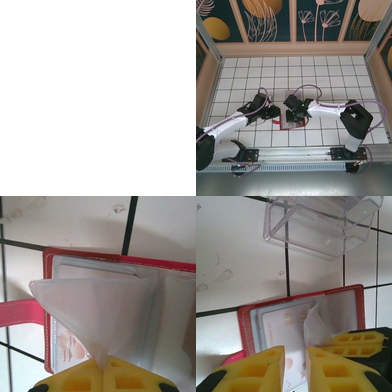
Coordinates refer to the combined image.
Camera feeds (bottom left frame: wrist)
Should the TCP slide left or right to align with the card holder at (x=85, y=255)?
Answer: left
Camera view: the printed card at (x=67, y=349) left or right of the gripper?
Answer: left
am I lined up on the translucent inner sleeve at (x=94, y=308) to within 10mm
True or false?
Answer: False
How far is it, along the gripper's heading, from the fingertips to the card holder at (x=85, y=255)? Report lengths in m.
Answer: 0.048
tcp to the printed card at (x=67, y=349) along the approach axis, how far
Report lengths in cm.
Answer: 2.8
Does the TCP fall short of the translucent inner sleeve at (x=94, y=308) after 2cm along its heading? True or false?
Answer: False
